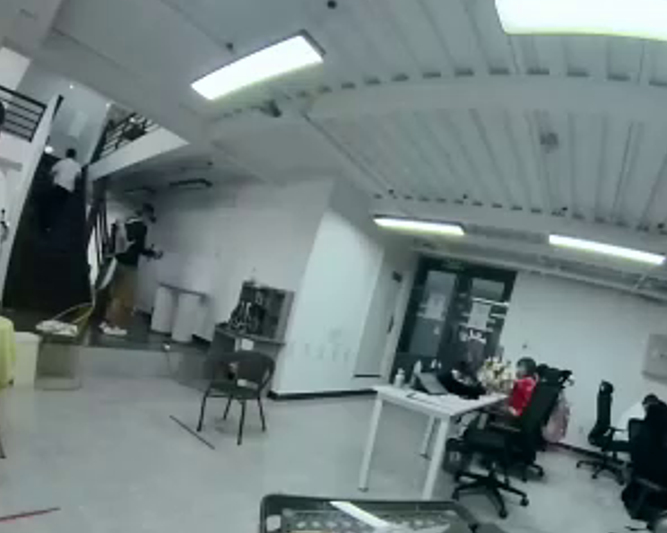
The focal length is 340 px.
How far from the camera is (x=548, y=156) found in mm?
2523

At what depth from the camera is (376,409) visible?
2.16 meters

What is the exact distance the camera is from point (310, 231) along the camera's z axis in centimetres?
447.9

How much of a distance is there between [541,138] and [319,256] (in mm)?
2872

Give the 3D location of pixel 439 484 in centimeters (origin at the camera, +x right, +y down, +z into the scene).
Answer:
(75.3, 174.4, 227.6)

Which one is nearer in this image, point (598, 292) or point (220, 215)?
point (598, 292)

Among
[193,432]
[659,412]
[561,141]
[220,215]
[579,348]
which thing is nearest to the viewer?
[659,412]

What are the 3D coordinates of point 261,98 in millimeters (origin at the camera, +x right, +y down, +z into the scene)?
(-729, -1564, 3353)

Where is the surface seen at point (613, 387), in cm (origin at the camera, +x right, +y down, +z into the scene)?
(335.1, 136.8, 299.6)

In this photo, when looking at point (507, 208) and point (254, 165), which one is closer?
point (507, 208)

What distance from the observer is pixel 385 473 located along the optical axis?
2.41 metres

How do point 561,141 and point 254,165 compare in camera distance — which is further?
point 254,165

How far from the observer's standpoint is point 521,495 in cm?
201.1

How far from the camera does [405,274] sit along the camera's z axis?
5.53m

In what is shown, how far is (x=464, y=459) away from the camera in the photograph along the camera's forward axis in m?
2.44

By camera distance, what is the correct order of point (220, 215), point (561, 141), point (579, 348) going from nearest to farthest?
point (561, 141), point (579, 348), point (220, 215)

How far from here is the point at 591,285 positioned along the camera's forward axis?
3.88 m

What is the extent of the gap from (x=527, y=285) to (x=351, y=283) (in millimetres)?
2578

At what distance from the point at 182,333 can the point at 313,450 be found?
3.17m

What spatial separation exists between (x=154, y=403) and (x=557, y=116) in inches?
161.68

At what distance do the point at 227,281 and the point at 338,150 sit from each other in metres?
2.52

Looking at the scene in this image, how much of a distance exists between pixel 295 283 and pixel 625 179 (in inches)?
145.33

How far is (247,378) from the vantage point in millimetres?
3011
